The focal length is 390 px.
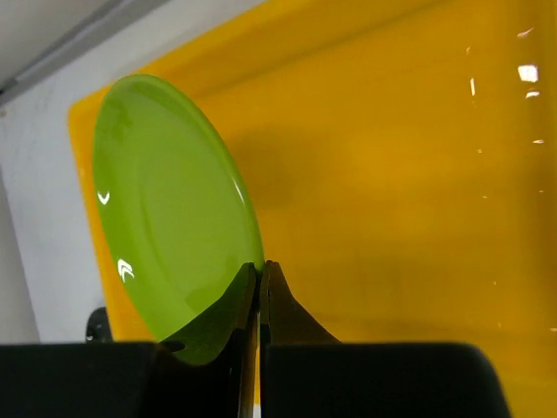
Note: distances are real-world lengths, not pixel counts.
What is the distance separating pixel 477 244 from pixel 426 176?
48mm

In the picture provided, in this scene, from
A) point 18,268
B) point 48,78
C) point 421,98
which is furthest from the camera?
point 18,268

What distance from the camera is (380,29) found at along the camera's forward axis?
233mm

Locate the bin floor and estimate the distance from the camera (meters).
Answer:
(403,178), 0.240 meters

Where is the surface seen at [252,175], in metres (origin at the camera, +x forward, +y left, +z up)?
(0.310, 0.020, 0.026)

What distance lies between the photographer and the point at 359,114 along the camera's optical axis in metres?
0.251

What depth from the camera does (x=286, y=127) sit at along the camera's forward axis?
0.284 metres

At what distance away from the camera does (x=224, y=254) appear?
0.170 m

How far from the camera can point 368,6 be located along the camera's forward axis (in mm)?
209

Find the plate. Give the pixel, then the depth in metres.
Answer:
(172, 208), 0.194 metres

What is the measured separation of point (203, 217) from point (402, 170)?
13.0cm

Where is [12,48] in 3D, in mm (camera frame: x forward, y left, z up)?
(468, 320, 193)

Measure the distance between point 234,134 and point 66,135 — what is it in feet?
0.927

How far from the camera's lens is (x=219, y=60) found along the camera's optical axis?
0.259m

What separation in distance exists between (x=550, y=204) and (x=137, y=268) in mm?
223

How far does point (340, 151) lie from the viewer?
0.860 feet

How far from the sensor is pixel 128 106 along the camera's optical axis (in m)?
0.190

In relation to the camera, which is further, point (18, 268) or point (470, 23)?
point (18, 268)

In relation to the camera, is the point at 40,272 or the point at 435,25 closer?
the point at 435,25
